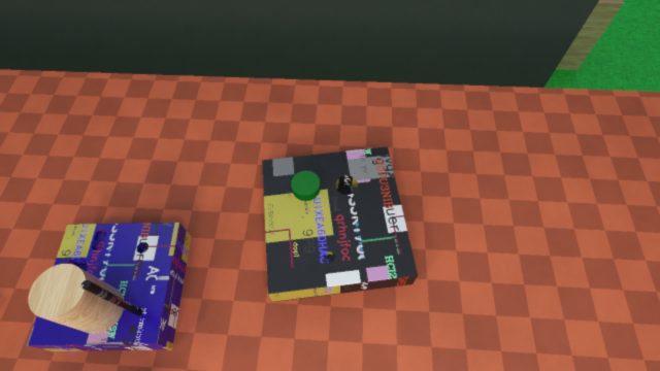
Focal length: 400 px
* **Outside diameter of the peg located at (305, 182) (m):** 0.023
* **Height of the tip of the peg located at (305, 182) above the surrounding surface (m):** 0.010
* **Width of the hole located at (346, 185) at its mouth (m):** 0.019
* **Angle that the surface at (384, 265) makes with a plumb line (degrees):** 90
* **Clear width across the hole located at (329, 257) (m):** 0.008
